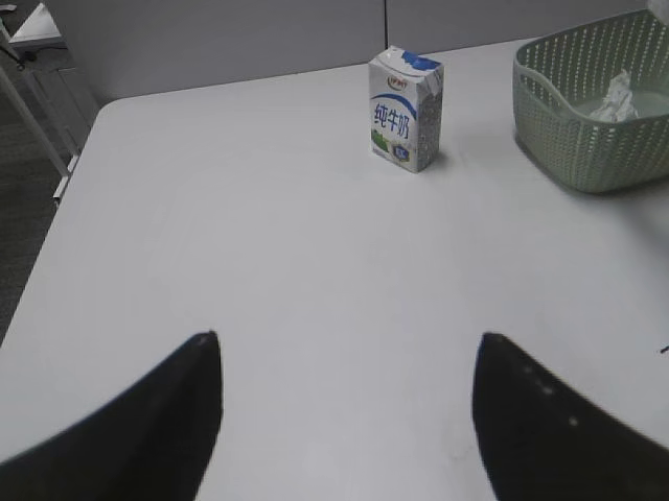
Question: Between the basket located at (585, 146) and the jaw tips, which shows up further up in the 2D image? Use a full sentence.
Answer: The basket located at (585, 146) is further up in the 2D image.

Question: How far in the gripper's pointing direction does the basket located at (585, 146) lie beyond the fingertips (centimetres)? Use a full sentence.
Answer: Only counting the approach direction, the basket is forward of the fingertip plane by 31 centimeters.

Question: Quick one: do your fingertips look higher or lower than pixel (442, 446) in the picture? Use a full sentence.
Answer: In the picture, the fingertips appear higher than pixel (442, 446).

